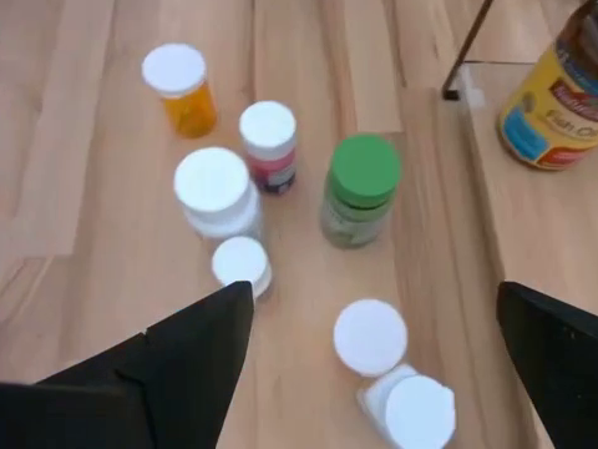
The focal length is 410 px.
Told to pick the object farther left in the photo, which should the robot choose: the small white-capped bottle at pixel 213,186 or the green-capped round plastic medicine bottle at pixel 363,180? the small white-capped bottle
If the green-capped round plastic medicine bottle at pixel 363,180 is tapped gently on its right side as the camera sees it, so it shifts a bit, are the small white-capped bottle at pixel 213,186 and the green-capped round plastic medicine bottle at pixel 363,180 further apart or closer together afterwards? closer together
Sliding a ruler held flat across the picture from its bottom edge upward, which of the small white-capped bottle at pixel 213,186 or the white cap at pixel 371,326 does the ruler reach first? the white cap
